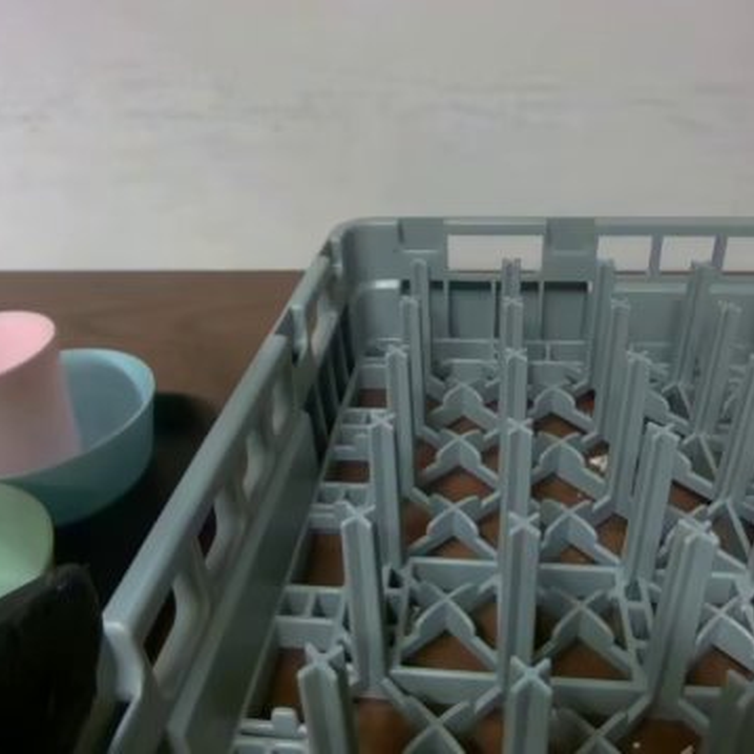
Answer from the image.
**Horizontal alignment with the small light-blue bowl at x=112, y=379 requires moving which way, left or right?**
left

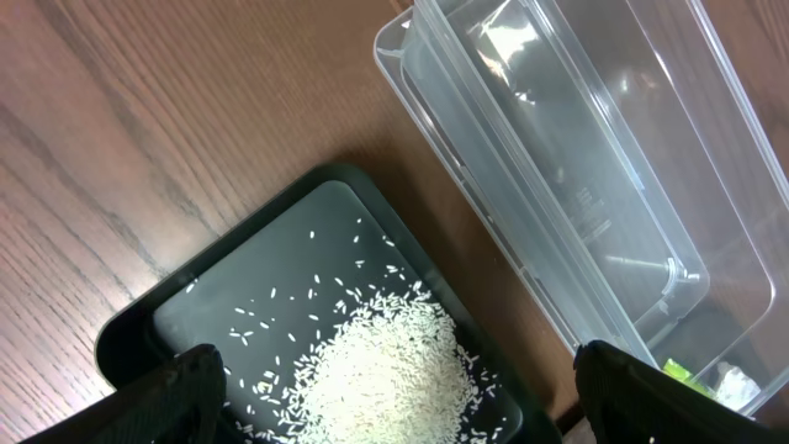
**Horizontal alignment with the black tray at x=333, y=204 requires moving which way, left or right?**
left

